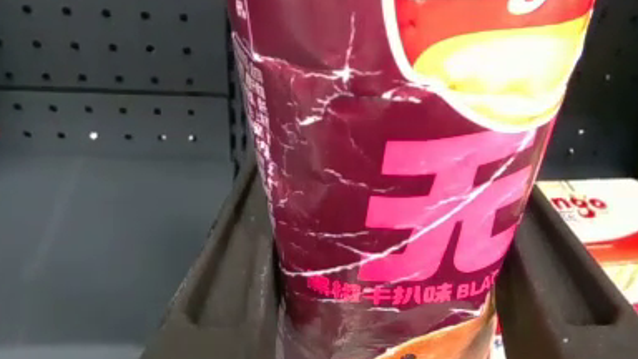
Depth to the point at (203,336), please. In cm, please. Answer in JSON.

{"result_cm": 7.7}

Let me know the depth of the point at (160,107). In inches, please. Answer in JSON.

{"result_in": 15.8}

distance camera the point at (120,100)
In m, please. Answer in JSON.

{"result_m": 0.398}

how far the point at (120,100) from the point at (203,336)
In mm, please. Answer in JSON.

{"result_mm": 353}

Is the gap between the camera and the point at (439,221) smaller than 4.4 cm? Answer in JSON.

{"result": false}

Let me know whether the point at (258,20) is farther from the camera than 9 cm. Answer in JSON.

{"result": false}

